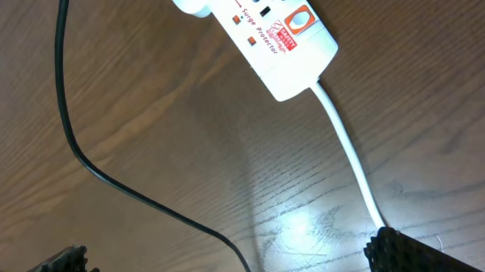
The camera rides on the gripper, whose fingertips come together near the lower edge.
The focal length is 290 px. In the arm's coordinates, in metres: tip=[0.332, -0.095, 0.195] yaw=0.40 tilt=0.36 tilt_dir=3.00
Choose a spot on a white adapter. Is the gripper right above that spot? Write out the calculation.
White adapter: at (276, 30)
Where the gripper would land: (282, 144)
Error right in the picture ≈ -0.007 m
Error up in the picture ≈ 0.102 m
Picture right, in the arm's axes = (cos(yaw), sin(yaw)) = (cos(0.40), sin(0.40)) = (0.921, 0.389)
Picture up, in the arm's axes = (-sin(yaw), cos(yaw)) = (-0.389, 0.921)
Move = error right × picture right + error up × picture up = -0.007 × (0.921, 0.389) + 0.102 × (-0.389, 0.921) = (-0.046, 0.091) m
Target = tip + move = (0.332, -0.095) + (-0.046, 0.091) = (0.286, -0.004) m
Length of the move = √((-0.046)² + 0.091²) = 0.102 m
Lined up (within 0.02 m)? 0.102 ≥ 0.02, so no
